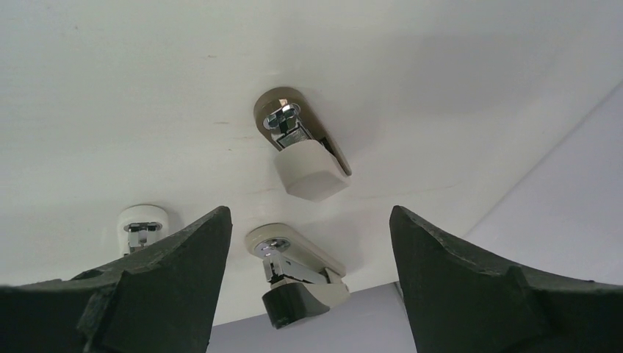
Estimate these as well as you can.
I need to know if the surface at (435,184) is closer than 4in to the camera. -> no
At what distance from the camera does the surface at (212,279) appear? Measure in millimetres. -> 119mm or so.
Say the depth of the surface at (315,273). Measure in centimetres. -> The surface at (315,273) sits about 28.1cm away.
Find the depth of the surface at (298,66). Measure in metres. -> Estimated at 0.145m.
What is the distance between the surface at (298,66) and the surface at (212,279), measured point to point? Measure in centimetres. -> It comes to 9.8cm.
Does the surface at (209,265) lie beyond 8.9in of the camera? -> no
